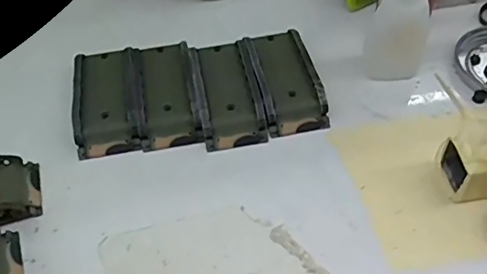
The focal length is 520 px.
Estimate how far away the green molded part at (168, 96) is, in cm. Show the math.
Opposite edges: (158, 47), (176, 145)
Physical size: about 7.3 cm
Apparent size = sqrt((176 - 158)^2 + (145 - 47)^2) = 100 px
Depth = focal length * physical size / apparent size = 520 * 7.3 / 100 = 38.0 cm
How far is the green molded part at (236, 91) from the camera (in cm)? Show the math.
Opposite edges: (223, 45), (239, 146)
Physical size: about 7.4 cm
Apparent size = sqrt((239 - 223)^2 + (146 - 45)^2) = 102 px
Depth = focal length * physical size / apparent size = 520 * 7.4 / 102 = 37.7 cm
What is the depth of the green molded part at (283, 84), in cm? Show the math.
Opposite edges: (275, 34), (302, 132)
Physical size: about 7.5 cm
Apparent size = sqrt((302 - 275)^2 + (132 - 34)^2) = 102 px
Depth = focal length * physical size / apparent size = 520 * 7.5 / 102 = 38.2 cm
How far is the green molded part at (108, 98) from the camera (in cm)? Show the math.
Opposite edges: (92, 54), (109, 154)
Physical size: about 7.4 cm
Apparent size = sqrt((109 - 92)^2 + (154 - 54)^2) = 101 px
Depth = focal length * physical size / apparent size = 520 * 7.4 / 101 = 38.1 cm
